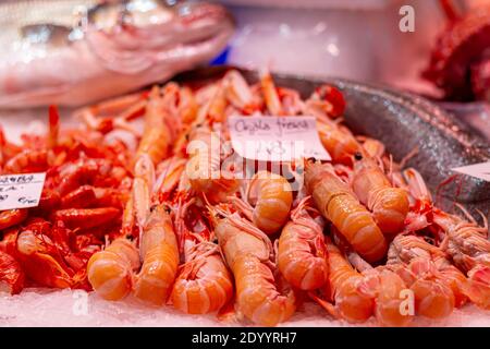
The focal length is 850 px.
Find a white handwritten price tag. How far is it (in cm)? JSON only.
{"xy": [277, 137], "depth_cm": 77.0}
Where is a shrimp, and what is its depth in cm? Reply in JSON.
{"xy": [253, 271], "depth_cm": 63.3}
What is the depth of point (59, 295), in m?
0.680
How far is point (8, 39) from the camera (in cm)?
101.9
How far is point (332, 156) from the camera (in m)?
0.789
